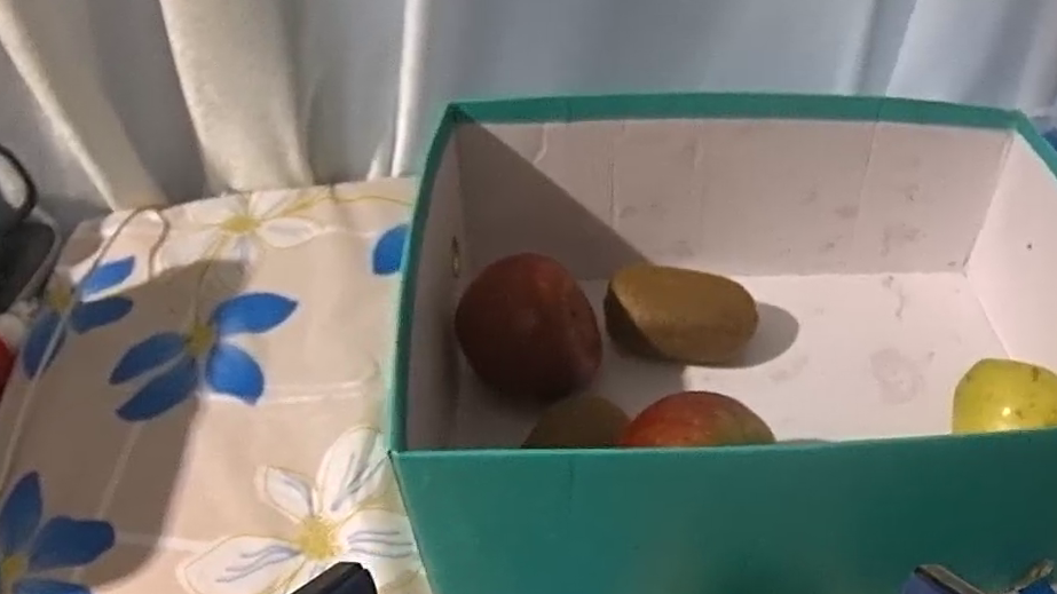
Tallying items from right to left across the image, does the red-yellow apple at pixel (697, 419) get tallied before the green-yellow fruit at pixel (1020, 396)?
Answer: No
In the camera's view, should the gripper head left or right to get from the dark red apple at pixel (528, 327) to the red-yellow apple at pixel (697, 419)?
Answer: Right
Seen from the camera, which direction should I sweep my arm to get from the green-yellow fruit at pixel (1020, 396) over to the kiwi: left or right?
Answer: Left
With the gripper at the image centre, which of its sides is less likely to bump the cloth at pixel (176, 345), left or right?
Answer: Right
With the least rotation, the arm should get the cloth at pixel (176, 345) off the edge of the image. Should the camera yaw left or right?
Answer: Right
